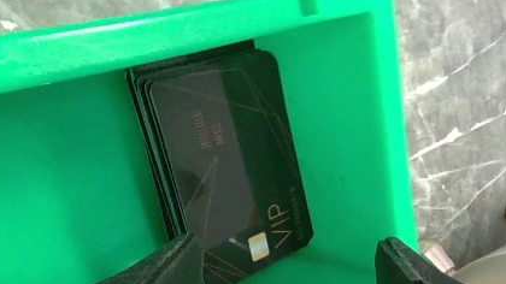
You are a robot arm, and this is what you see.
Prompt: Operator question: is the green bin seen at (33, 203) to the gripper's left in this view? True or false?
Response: True

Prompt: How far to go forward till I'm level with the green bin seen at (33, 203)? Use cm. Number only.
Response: 1.8

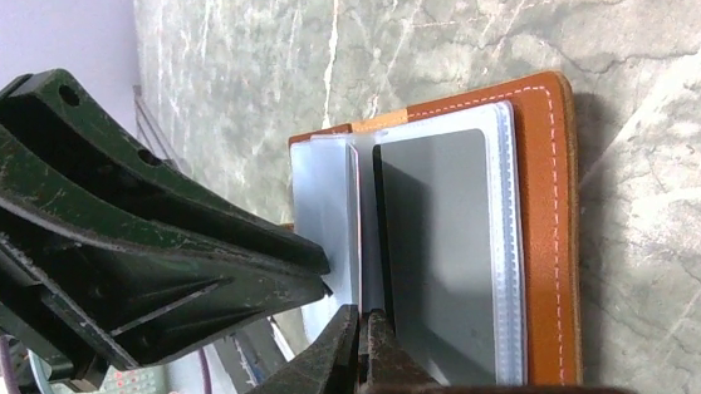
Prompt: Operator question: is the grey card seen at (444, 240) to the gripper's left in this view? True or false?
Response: False

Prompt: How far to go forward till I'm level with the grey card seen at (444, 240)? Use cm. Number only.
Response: 0.7

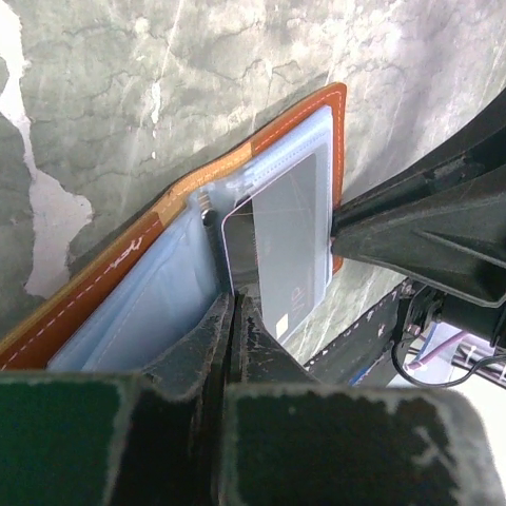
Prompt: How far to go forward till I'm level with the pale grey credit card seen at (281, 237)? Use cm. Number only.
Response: 2.6

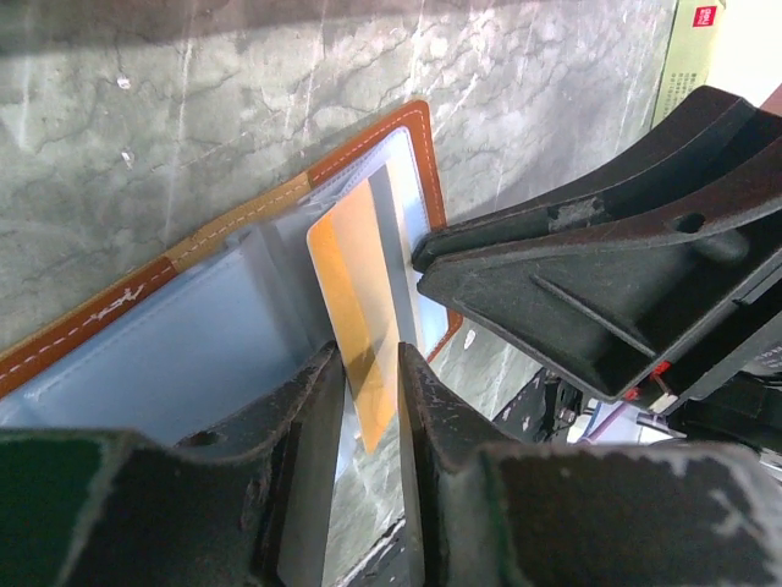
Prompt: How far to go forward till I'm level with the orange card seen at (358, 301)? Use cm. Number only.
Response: 1.0

